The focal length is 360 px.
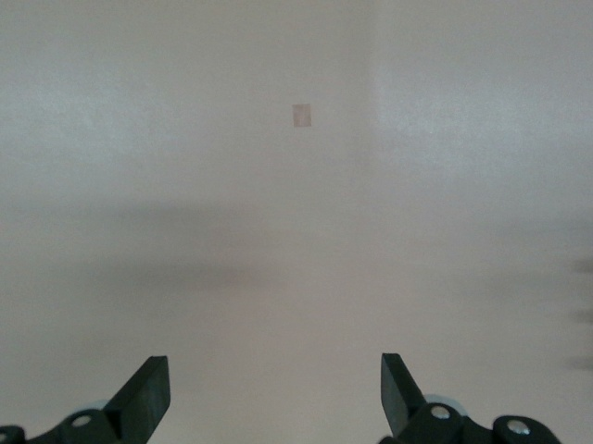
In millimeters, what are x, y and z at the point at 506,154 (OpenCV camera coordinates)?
(282, -98, 486)

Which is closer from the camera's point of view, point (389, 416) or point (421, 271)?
point (389, 416)

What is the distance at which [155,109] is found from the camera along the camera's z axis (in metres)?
0.49

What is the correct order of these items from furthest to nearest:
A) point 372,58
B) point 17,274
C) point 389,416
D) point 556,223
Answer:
point 17,274
point 556,223
point 372,58
point 389,416

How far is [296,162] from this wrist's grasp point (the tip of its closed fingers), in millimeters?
362

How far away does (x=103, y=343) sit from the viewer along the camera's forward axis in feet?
1.80

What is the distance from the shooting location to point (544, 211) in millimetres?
498

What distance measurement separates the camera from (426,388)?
54.7 cm

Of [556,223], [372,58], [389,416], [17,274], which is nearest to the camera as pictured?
[389,416]

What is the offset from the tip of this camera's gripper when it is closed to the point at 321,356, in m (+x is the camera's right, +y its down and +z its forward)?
(0.043, 0.136, 0.378)

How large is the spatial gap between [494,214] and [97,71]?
0.58m

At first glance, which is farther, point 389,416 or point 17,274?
point 17,274

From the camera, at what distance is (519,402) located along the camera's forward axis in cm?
54.9

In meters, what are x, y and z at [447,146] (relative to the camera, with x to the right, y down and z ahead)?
(0.202, -0.108, 0.486)

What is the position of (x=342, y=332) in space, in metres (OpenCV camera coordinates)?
(0.064, 0.159, 0.535)

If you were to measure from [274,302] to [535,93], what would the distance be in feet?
1.50

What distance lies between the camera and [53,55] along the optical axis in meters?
0.48

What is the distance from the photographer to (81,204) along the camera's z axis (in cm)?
51.2

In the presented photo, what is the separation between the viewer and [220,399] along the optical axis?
55.9cm

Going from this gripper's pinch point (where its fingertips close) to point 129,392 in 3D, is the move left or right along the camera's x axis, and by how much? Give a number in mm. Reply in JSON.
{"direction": "left", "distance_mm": 47}

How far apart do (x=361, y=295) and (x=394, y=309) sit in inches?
2.08

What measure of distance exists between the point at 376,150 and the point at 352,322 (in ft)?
0.82

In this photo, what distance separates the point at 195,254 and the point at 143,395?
1.336 feet

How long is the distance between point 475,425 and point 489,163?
45.8 cm

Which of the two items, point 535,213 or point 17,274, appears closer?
point 535,213

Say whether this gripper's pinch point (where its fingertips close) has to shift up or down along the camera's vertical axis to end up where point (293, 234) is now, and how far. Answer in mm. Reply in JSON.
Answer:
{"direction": "up", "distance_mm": 50}

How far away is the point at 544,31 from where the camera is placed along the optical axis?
459 millimetres
